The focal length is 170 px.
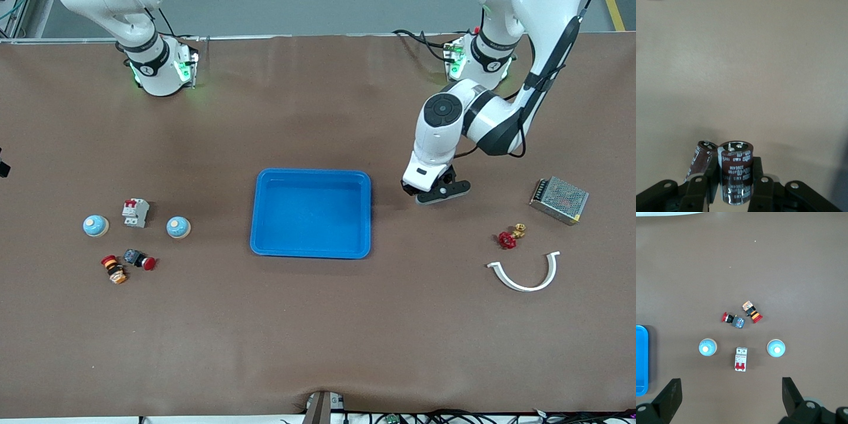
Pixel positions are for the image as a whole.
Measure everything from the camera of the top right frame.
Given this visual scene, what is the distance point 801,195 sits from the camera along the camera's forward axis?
0.323 ft

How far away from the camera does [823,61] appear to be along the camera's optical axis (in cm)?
22.4

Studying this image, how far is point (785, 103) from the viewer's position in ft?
0.765

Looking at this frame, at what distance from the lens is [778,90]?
0.234 m

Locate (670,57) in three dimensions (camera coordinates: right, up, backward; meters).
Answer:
(-0.106, 0.072, -0.257)

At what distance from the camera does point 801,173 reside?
0.767 ft

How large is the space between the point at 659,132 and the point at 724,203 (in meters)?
0.146

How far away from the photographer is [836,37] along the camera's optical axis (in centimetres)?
22.0

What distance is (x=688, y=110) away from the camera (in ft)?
0.838

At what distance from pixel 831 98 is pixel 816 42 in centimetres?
7.7

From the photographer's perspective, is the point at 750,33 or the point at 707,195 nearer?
the point at 707,195

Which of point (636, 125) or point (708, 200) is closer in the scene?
point (708, 200)

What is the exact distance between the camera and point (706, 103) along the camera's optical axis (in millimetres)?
251

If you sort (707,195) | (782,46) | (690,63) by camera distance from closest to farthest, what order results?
1. (707,195)
2. (782,46)
3. (690,63)

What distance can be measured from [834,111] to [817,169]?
0.270 ft

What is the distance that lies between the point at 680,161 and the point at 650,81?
130 millimetres

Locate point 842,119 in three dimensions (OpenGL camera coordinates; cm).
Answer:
(13.4, -1.8, -22.3)
